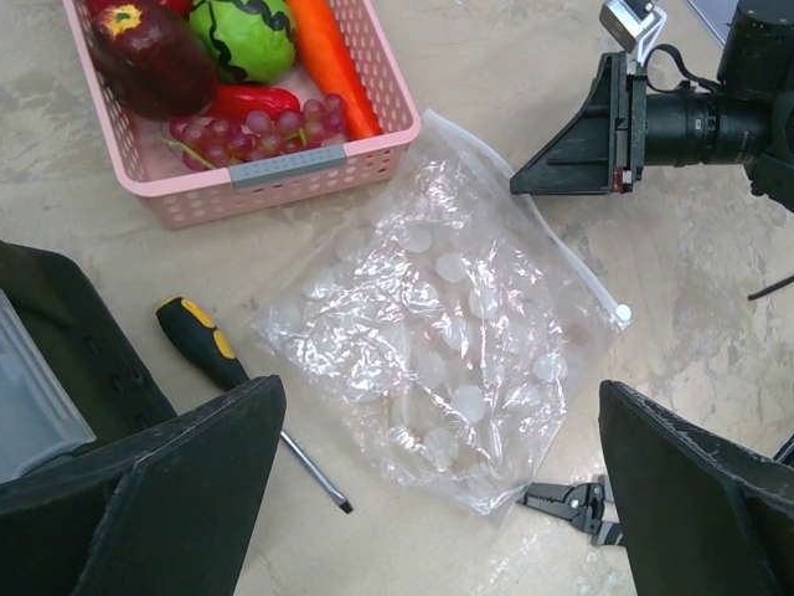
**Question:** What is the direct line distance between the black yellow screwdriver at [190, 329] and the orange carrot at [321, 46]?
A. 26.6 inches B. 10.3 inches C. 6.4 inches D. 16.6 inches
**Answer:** B

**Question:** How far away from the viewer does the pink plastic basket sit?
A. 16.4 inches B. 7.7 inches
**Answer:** A

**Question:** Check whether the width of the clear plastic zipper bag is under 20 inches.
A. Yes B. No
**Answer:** A

